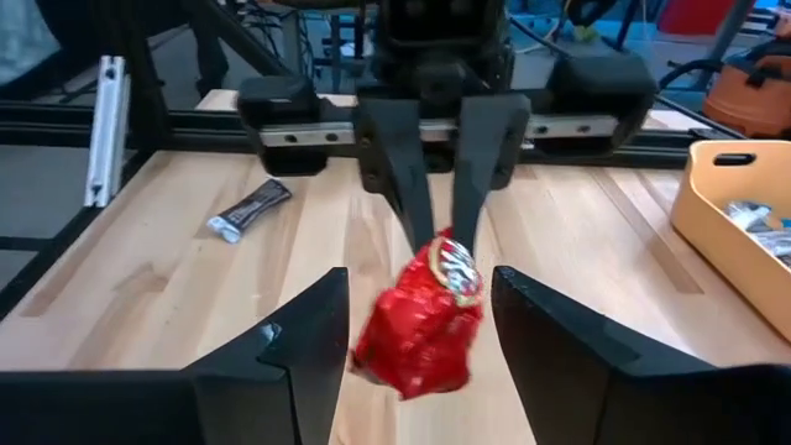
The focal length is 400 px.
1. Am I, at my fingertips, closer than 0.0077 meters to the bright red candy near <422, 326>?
No.
